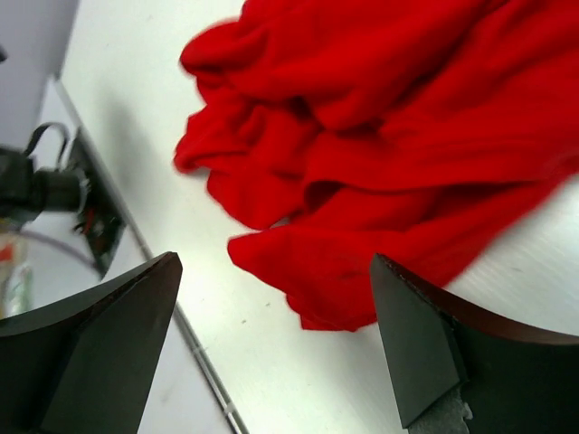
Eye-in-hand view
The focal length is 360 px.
How far from pixel (x=262, y=343) is pixel (x=341, y=221)? [centimeters]
15.3 centimetres
Given pixel (x=348, y=46) and pixel (x=377, y=406), return the one closer to the camera.
Pixel (x=348, y=46)
Need depth of pixel (x=172, y=195) from the camera. [centimeters]
38.4 centimetres
How far is pixel (x=325, y=195) from where the picture was taken? [centimeters]
20.8 centimetres
distance from camera to pixel (x=341, y=221)? [centimeters]
19.0 centimetres
Please tell me the depth of pixel (x=262, y=343) as seen from the camera. [centimeters]
29.3 centimetres
Distance of pixel (x=325, y=195) relative to pixel (x=172, y=195)? [centimeters]
23.1 centimetres
Depth of pixel (x=327, y=366) from the viewer? [centimeters]
25.2 centimetres
